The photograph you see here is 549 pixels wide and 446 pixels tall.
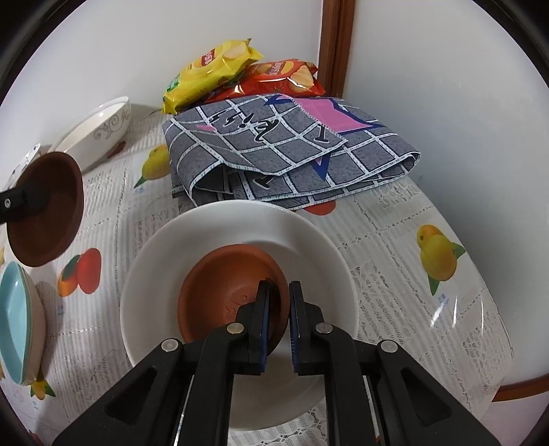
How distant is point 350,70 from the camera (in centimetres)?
36.9

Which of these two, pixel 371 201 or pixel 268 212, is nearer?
pixel 268 212

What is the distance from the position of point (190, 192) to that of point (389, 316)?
173 mm

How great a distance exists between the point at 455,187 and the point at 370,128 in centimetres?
20.4

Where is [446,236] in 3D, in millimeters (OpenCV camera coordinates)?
(188, 3, 183)

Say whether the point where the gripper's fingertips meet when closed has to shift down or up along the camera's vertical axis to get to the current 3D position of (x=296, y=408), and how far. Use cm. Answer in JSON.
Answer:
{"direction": "down", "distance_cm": 3.8}

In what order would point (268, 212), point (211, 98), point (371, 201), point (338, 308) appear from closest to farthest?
point (338, 308) → point (268, 212) → point (371, 201) → point (211, 98)

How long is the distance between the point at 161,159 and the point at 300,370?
27.0 centimetres

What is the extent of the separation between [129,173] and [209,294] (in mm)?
219

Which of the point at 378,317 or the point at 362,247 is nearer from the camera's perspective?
the point at 378,317

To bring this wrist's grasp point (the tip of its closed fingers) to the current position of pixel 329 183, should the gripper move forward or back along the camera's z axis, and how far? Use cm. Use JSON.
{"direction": "forward", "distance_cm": 6.1}

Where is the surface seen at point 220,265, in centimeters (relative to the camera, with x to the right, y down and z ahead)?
(-3.5, 1.9, 12.2)

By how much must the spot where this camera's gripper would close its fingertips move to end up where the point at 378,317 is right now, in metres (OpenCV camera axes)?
(0.076, 0.028, 0.012)

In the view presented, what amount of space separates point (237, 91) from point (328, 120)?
16.9 centimetres

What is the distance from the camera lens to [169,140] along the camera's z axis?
181 millimetres

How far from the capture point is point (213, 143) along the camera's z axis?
0.565 feet

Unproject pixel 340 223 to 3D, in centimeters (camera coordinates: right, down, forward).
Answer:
(5.6, -1.0, 18.8)

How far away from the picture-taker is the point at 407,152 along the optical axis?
180mm

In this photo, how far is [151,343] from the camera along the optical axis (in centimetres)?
8.7

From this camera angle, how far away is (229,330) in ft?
0.242

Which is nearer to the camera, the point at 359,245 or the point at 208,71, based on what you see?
the point at 359,245

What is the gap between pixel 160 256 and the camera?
0.109 metres

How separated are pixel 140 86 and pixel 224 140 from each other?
32.2 cm

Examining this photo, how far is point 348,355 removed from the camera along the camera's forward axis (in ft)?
0.198

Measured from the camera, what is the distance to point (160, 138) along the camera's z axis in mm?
267

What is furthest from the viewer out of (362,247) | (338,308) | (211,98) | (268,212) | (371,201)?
(211,98)

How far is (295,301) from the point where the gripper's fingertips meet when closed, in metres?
0.034
